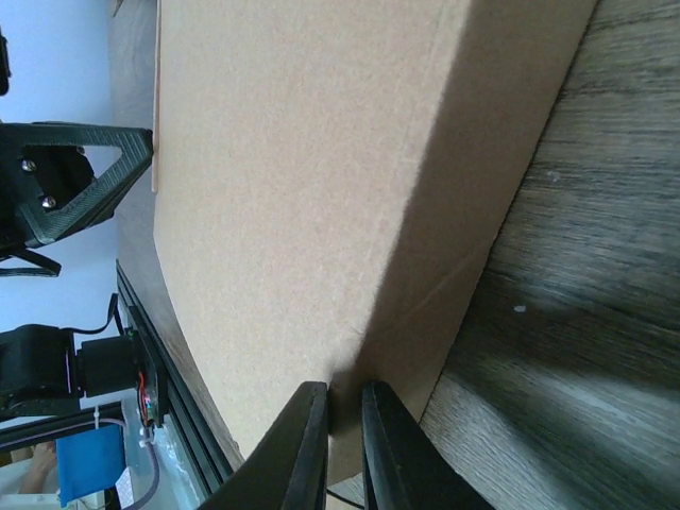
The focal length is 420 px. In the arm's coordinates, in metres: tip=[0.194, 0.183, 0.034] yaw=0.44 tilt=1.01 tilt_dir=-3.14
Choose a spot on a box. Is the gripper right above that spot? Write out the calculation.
Box: at (347, 142)
Spot straight below the gripper: (344, 404)
Gap right in the picture: about 0.007 m
Gap up in the picture: about 0.057 m
Picture right, in the arm's axes = (cos(yaw), sin(yaw)) = (cos(0.44), sin(0.44)) = (0.905, 0.426)
Picture up, in the arm's axes = (-sin(yaw), cos(yaw)) = (-0.426, 0.905)
Move = gap right * picture right + gap up * picture up = 0.007 * (0.905, 0.426) + 0.057 * (-0.426, 0.905) = (-0.018, 0.055) m
Goal = tip + move = (0.194, 0.183) + (-0.018, 0.055) = (0.176, 0.238) m
Length of the move = sqrt((-0.018)^2 + 0.055^2) = 0.058 m
Lined up (within 0.02 m)? 0.058 >= 0.02, so no
